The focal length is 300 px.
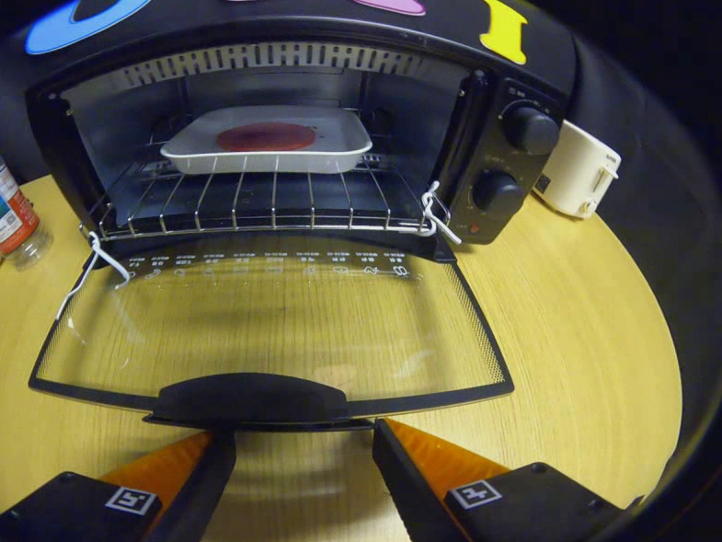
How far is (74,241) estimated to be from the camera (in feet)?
0.580

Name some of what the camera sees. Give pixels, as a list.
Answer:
- wire rack (258,202)
- desk (579,331)
- glass door (268,322)
- toaster oven (276,64)
- white tray (350,152)
- cream mug (579,179)

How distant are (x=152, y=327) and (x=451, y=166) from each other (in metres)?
0.232

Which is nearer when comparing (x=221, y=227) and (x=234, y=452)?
(x=234, y=452)

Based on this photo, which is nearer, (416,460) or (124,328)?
(416,460)

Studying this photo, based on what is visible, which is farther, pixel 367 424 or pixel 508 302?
pixel 508 302

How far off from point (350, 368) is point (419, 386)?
0.045 m

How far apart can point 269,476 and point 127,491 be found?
81 mm

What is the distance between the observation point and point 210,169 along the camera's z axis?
18.8cm

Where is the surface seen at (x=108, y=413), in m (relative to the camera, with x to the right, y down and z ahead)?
(-0.139, 0.092, 0.101)

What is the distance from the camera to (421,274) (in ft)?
0.722

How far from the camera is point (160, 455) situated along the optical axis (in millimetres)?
78

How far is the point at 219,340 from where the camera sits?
152 mm

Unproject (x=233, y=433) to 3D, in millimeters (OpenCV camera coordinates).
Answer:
(-61, 94, 117)

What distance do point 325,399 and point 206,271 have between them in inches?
4.92

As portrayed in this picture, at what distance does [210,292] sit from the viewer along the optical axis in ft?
0.565

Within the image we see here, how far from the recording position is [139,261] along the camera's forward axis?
0.577 feet

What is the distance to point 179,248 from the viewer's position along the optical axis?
19.1 centimetres
